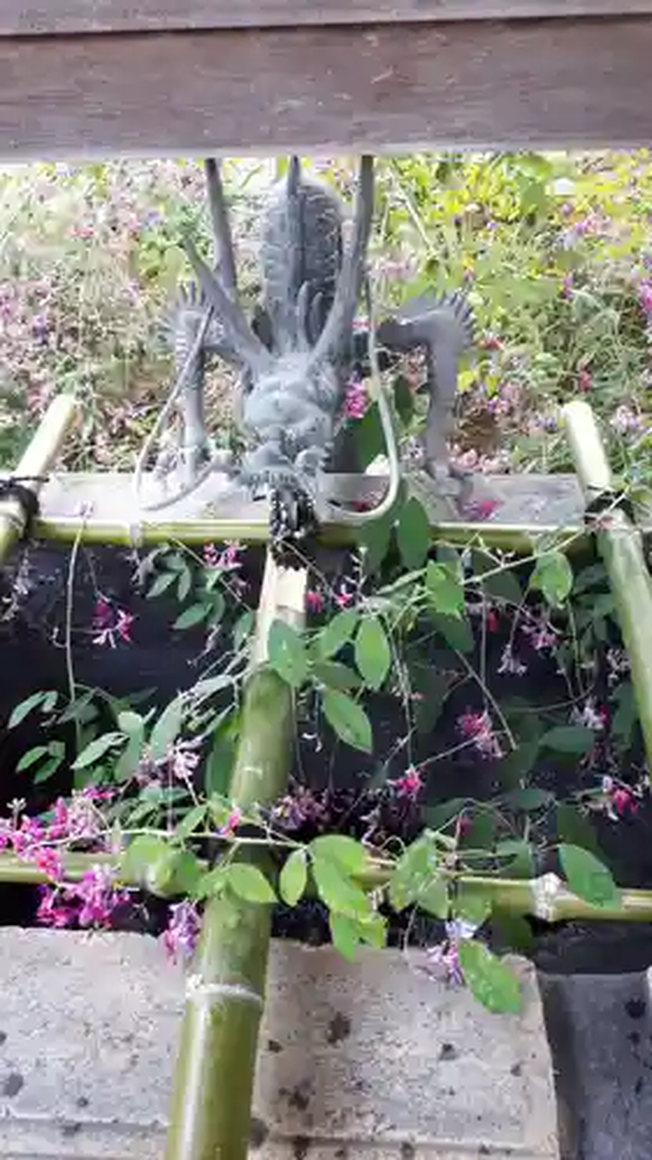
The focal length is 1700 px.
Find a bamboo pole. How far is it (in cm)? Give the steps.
Pixel: (328, 534)
Opposite edges: (35, 530), (588, 534)
Size in the image = √((588 - 35)² + (534 - 530)²) = 553 px
Real size ≈ 64.3 cm
Depth = focal length · real size / size in the image = 1700 · 64.3 / 553 = 197.7 cm
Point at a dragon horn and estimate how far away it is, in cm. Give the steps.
Pixel: (349, 267)
Opposite edges: (330, 358), (372, 158)
Size in the image = √((372 - 330)² + (358 - 158)²) = 204 px
Real size ≈ 22.6 cm
Depth = focal length · real size / size in the image = 1700 · 22.6 / 204 = 188.3 cm
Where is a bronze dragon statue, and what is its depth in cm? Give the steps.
Pixel: (305, 351)
Opposite edges: (291, 161), (314, 523)
Size in the image = √((314 - 291)² + (523 - 161)²) = 363 px
Real size ≈ 41.2 cm
Depth = focal length · real size / size in the image = 1700 · 41.2 / 363 = 192.9 cm
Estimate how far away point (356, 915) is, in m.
1.47
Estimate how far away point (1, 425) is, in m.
2.69
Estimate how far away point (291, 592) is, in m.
1.85
